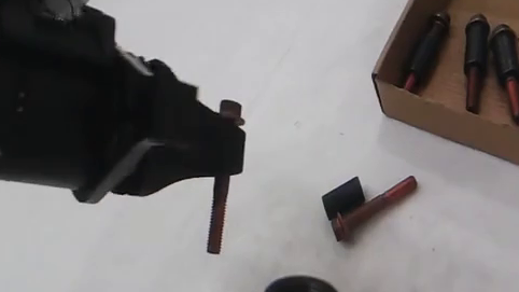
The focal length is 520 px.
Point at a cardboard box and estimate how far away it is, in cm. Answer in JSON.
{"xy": [464, 130], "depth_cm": 35.6}
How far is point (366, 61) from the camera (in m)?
0.452
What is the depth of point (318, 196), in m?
0.400
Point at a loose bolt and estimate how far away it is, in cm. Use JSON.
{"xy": [377, 207], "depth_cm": 36.9}
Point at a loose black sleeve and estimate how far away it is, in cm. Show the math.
Pixel: (342, 197)
Edge pixels: (325, 210), (362, 189)
Apparent size = sqrt((362 - 325)^2 + (210 - 189)^2) = 43 px
True size ≈ 3.1 cm
Depth = focal length * true size / apparent size = 520 * 3.1 / 43 = 37.5 cm
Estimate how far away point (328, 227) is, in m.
0.382
